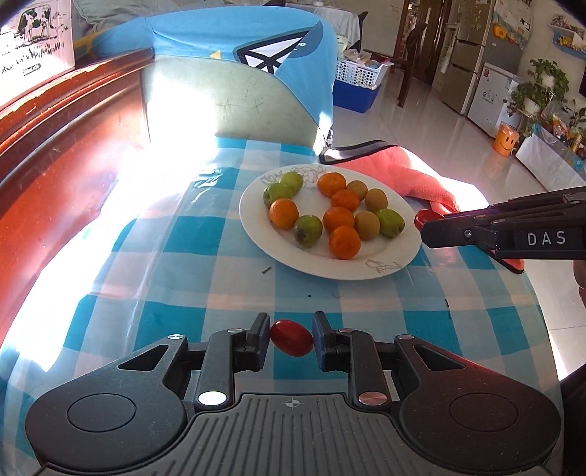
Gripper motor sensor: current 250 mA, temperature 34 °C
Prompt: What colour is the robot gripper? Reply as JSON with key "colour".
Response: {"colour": "black"}

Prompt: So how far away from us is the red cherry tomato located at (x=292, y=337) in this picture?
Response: 0.130 m

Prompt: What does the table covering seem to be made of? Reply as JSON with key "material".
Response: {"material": "fabric"}

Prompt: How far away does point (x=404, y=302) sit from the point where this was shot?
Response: 0.236 m

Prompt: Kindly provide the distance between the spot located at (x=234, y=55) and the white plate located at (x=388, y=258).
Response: 0.358 m

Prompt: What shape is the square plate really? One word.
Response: Round

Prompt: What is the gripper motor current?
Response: It is 250 mA

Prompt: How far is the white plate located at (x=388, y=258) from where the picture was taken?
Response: 0.256 m

